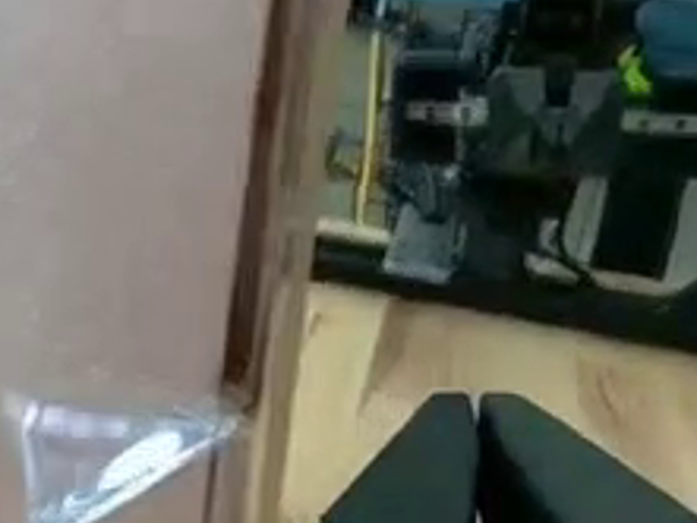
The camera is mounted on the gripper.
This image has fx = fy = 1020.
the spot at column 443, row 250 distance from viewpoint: 743 millimetres
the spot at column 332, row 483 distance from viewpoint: 461 millimetres
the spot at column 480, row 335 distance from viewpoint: 675 millimetres
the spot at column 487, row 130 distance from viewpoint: 592 millimetres
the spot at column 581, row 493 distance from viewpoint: 79 millimetres
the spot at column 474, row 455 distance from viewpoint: 88 millimetres
